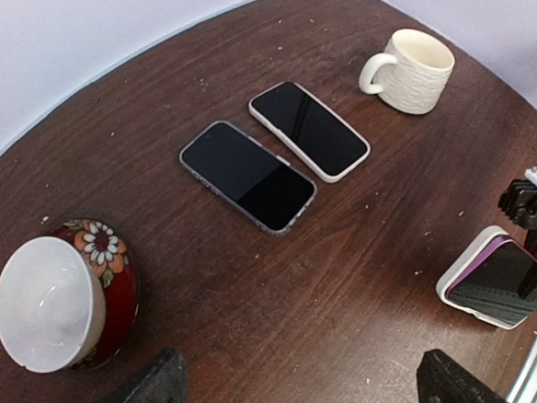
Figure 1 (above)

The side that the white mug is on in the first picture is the right.
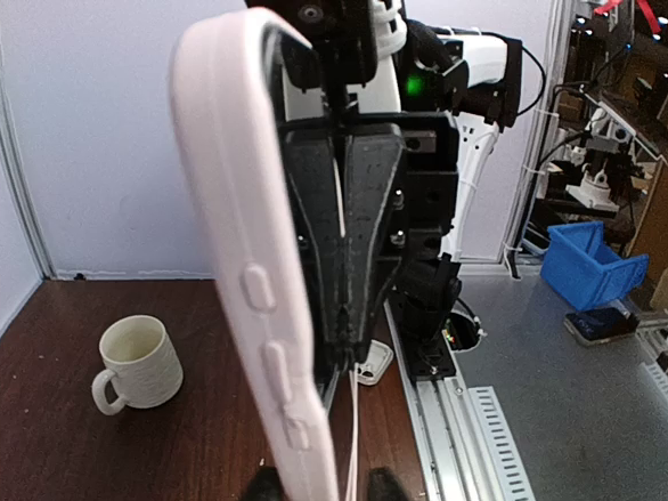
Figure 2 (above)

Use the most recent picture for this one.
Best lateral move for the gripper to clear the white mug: right.
